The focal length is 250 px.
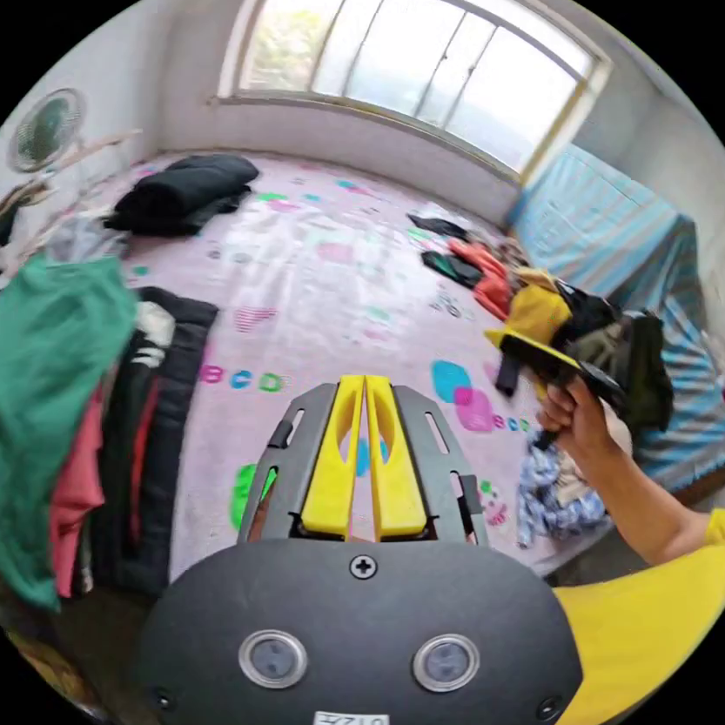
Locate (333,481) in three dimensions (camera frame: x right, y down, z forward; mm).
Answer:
(-9, 37, 70)

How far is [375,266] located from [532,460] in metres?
0.67

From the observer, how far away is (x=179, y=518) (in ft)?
0.78

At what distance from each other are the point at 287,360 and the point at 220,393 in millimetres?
133

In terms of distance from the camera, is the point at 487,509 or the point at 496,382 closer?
the point at 487,509

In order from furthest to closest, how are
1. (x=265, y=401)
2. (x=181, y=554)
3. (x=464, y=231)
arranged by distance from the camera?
(x=464, y=231)
(x=265, y=401)
(x=181, y=554)

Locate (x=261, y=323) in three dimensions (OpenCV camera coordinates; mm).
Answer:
(-200, -81, 463)

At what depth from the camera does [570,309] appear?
650 millimetres

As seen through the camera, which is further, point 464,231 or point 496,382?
point 464,231

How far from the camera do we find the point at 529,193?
126.6cm

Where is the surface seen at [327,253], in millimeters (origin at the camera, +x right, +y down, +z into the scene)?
(-99, -317, 675)

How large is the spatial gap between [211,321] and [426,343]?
476mm

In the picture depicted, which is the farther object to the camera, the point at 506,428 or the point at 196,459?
the point at 506,428

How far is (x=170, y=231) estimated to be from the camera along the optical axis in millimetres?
535

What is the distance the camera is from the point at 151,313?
297 mm

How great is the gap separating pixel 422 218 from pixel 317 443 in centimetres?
127.8

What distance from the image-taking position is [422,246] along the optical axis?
2.966ft

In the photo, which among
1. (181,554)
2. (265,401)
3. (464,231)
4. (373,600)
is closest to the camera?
(373,600)

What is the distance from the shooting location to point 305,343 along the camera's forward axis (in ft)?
1.54

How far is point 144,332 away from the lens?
0.27 m

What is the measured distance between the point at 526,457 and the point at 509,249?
80.7cm

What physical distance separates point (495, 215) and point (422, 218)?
36.27 inches

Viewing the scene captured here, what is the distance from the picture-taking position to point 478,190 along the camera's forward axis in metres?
1.41
